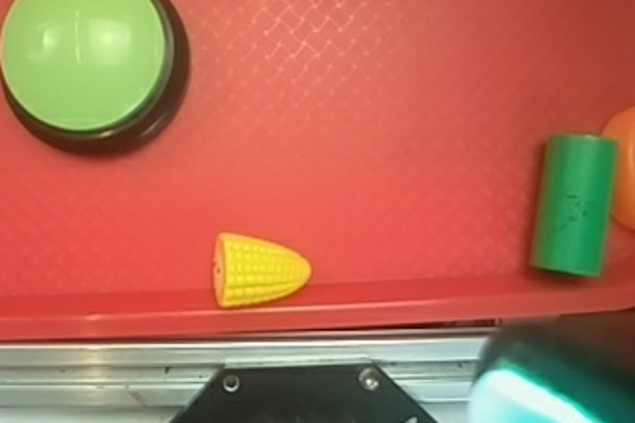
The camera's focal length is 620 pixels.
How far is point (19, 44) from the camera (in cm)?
27.4
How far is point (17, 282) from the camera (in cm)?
30.4
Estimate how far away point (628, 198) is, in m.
0.289
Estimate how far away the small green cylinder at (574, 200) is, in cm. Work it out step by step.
Real span ≈ 6.3 cm
Edge pixels: (565, 273), (584, 135)
Span in pixels = √((584 - 565)² + (273 - 135)²) = 139 px
Depth = focal length × real span / span in pixels = 620 × 6.3 / 139 = 28.1 cm
